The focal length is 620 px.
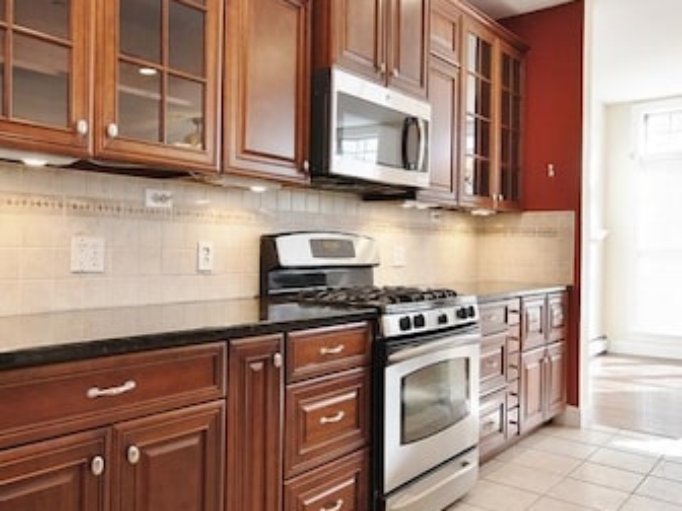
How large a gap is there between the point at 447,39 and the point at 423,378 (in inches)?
75.9

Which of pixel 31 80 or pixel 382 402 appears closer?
pixel 31 80

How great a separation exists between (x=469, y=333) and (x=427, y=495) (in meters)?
0.73

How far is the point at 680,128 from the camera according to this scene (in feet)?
21.6

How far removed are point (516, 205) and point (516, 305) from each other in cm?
95

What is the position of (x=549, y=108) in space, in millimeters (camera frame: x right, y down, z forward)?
(1356, -962, 4101)

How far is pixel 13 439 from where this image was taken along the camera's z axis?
1289 mm

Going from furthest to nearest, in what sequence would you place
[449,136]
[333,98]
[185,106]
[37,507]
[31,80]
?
[449,136] → [333,98] → [185,106] → [31,80] → [37,507]

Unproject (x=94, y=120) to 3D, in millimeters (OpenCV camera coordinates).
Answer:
(-701, -382, 1742)

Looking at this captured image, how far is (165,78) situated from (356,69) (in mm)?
911

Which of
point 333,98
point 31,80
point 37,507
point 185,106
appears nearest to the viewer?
point 37,507

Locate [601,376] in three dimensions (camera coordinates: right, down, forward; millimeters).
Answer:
(2344, 1090, 5673)

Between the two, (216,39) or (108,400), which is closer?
(108,400)

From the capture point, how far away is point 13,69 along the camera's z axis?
1585 millimetres

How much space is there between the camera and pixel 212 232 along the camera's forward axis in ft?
8.15

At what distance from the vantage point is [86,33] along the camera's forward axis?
1711 mm

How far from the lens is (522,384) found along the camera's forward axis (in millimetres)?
3503

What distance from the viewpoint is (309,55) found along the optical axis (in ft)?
8.05

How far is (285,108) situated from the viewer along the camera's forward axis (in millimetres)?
2342

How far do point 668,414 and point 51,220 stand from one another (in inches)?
165

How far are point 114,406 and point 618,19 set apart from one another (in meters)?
4.29

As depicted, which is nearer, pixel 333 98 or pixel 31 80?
pixel 31 80

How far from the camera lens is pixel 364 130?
2646 millimetres
